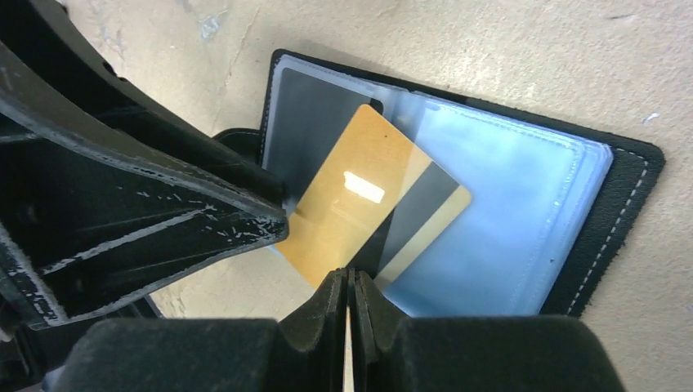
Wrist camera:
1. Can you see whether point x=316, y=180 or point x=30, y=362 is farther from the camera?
The more distant is point x=30, y=362.
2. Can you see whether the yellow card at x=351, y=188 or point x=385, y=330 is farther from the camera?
The more distant is the yellow card at x=351, y=188.
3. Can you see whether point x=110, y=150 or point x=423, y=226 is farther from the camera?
The more distant is point x=423, y=226.
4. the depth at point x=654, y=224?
I'd say 10.1 centimeters.
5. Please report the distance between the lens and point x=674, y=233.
It's 9.9 centimeters away.
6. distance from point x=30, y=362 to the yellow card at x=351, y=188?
35.8 centimeters
